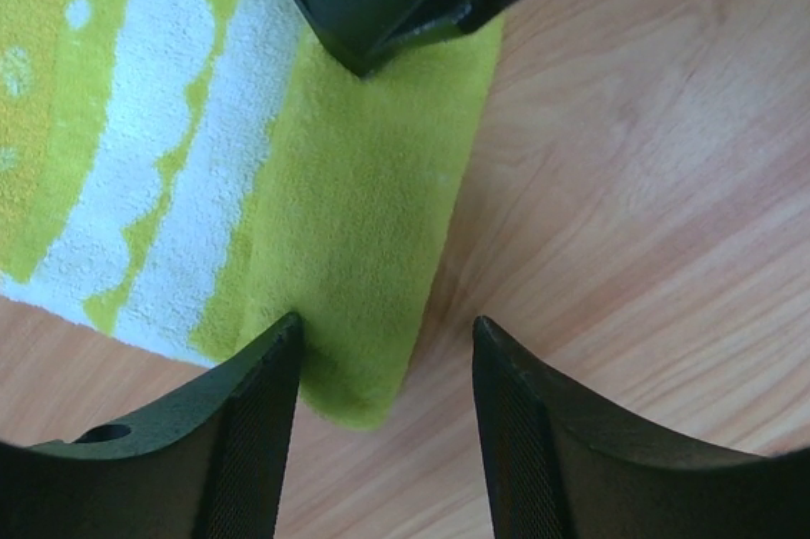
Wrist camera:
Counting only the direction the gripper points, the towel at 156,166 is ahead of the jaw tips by 3.3 cm.
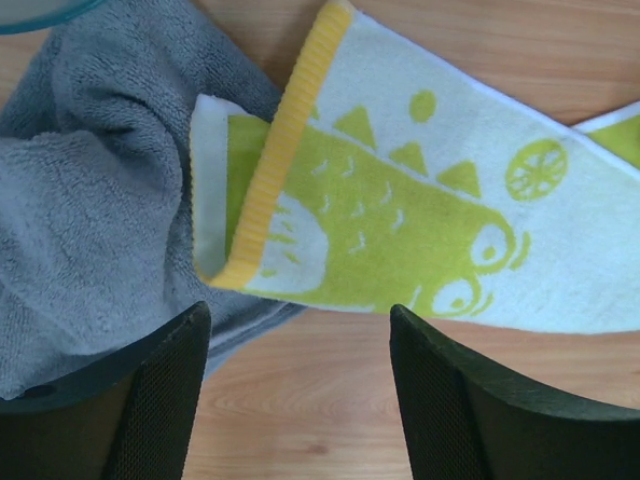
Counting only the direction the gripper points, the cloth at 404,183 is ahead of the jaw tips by 7.9 cm.
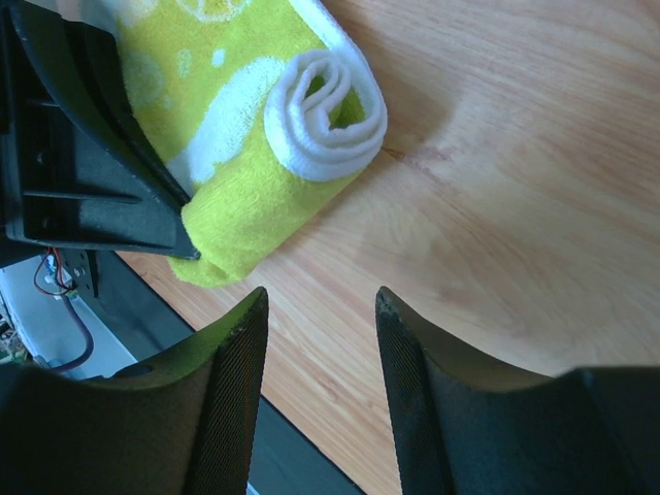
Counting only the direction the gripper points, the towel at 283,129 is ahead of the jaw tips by 1.7 cm.
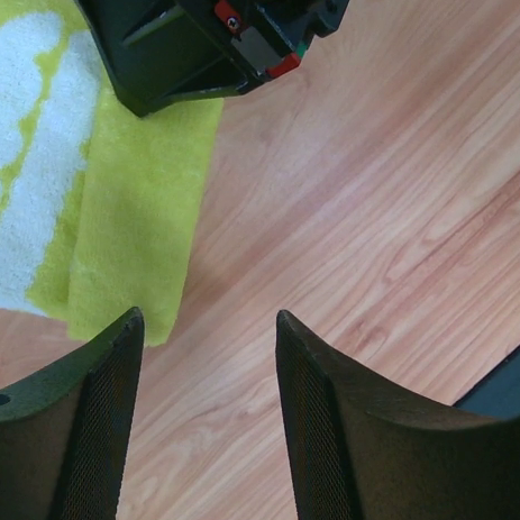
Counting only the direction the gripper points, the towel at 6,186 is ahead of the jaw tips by 4.9 cm.
